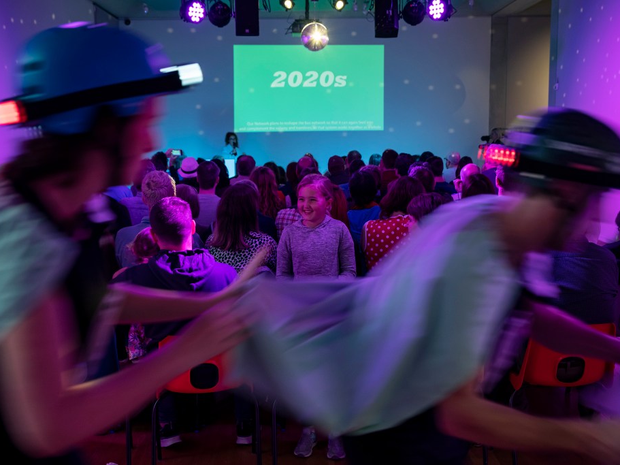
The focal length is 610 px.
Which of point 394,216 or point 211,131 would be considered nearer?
point 394,216

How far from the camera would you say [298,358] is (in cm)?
119

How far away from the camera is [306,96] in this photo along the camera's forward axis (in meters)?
12.7

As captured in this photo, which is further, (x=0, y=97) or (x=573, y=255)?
(x=0, y=97)

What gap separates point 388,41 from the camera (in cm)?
1284

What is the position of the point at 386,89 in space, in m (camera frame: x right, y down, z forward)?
(1.62, -3.04, 12.95)

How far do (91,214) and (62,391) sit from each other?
16.5 inches

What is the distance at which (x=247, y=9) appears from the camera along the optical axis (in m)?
9.25

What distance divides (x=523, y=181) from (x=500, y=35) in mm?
12905

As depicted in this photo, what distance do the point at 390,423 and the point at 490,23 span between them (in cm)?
1312

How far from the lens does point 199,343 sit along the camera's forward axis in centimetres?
96

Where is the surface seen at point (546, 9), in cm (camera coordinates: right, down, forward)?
(475, -448, 1224)

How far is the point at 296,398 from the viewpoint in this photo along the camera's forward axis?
1177 mm

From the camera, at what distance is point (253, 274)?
139 cm

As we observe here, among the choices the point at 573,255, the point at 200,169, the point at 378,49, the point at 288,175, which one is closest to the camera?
the point at 573,255

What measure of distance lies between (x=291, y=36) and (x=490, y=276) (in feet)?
40.5

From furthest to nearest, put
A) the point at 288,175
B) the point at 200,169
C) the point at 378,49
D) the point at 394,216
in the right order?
the point at 378,49, the point at 288,175, the point at 200,169, the point at 394,216

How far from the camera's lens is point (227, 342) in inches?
39.4

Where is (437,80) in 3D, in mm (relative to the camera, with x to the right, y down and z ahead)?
(2702, -3222, 12914)

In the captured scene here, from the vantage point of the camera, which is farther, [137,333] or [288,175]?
[288,175]

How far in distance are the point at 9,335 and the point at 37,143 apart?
11.9 inches

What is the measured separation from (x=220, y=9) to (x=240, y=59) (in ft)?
7.94

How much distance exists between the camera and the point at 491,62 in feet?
42.3
